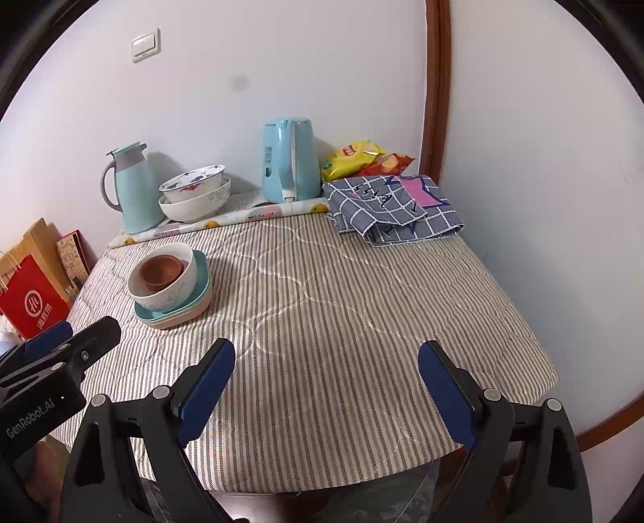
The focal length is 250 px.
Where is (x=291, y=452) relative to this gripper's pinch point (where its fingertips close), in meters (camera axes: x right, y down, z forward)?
(-0.039, 0.150, 0.079)

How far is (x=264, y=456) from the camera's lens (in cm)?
20.3

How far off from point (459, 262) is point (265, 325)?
0.364 m

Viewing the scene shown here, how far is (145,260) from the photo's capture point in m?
0.337

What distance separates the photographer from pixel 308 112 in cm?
56.8

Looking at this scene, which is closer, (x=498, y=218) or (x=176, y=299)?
(x=176, y=299)

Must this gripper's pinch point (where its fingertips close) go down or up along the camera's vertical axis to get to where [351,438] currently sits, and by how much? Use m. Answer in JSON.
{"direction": "down", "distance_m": 0.138}

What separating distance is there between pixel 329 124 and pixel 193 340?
62.1 cm

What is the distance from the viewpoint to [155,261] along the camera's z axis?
333 mm

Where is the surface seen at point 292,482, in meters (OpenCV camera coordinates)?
(-0.036, 0.211, 0.184)

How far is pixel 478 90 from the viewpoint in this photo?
1.313 ft

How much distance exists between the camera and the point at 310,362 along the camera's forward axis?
29.1 centimetres

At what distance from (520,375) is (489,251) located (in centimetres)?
38.3

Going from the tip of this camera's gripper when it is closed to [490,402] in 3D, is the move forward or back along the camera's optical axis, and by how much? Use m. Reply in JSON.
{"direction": "back", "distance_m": 0.064}

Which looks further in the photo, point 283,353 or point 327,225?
point 327,225

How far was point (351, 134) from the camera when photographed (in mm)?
631

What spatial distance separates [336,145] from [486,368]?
0.653 meters

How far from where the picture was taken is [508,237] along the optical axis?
1.510ft

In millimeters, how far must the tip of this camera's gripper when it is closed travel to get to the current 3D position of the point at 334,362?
177

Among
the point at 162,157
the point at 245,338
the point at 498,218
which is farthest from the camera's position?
the point at 162,157

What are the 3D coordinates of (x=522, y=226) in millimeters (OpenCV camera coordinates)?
(426, -105, 410)

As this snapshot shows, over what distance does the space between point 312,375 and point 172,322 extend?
8.55 inches

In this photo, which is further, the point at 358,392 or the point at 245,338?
the point at 245,338

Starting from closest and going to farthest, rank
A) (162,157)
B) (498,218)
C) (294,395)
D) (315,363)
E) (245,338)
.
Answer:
(294,395) < (315,363) < (245,338) < (498,218) < (162,157)

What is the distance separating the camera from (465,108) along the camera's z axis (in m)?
0.477

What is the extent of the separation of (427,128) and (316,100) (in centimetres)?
34.7

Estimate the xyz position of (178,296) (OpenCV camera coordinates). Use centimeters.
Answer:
(-20.8, 3.0, 30.1)
